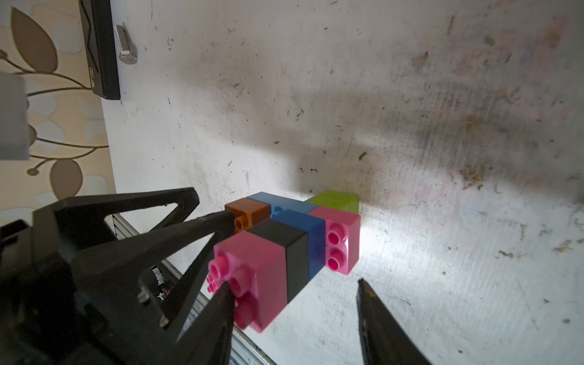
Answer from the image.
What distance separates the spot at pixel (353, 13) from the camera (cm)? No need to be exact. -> 15 cm.
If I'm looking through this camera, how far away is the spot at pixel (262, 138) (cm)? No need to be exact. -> 22 cm.
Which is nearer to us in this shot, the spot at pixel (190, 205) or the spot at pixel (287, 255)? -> The spot at pixel (287, 255).
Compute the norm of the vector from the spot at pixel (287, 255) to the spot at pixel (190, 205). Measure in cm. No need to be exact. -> 13 cm.
